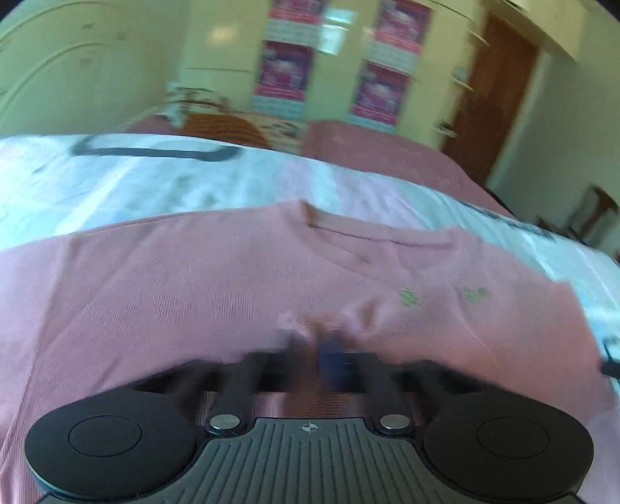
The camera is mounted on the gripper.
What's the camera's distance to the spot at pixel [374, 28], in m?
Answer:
1.546 m
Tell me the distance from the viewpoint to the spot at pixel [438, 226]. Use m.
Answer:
0.274 m
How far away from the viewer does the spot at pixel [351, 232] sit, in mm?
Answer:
227 mm
